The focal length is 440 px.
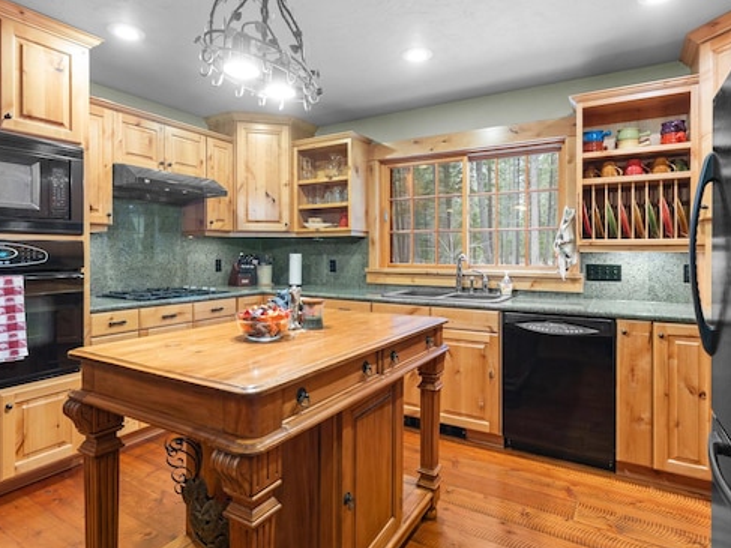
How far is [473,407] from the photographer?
290 centimetres

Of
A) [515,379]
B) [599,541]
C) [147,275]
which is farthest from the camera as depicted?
[147,275]

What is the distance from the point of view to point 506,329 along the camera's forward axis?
2.76m

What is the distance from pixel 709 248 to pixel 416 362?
177 cm

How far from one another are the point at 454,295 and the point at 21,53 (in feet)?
9.83

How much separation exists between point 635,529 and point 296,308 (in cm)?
182

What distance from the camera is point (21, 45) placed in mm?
2208

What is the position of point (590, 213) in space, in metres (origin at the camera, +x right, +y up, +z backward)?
(1.48, 0.39, -2.92)

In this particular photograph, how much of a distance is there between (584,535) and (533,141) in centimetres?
249

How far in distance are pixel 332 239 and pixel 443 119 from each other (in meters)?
1.48

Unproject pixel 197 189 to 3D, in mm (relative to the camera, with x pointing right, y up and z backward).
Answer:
(-1245, 621, -3277)

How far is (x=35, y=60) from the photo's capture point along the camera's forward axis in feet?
7.42

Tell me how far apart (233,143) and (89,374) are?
290 centimetres

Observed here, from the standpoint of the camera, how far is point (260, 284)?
4.35 m

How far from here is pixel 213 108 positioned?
3.82m

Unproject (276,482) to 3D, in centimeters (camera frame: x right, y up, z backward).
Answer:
(-22, -52, -112)

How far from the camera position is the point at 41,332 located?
2.31 meters

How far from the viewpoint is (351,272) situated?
4179mm

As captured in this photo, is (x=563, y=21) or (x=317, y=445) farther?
(x=563, y=21)

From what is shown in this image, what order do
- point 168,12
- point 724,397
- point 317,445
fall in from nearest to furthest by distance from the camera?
1. point 724,397
2. point 317,445
3. point 168,12

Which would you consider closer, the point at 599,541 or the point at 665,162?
the point at 599,541

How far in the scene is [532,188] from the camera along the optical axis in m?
3.39

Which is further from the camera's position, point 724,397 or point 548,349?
point 548,349
